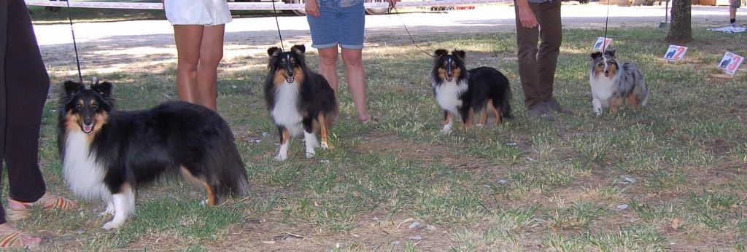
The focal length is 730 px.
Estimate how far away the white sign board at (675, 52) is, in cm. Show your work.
Edge pixels: (663, 58), (688, 47)
True size: about 43.1 cm
Size in the image = sqrt((688 - 663)^2 + (58 - 47)^2) = 27 px
Distance = focal length * true size / size in the image = 730 * 43.1 / 27 = 1165.3 cm
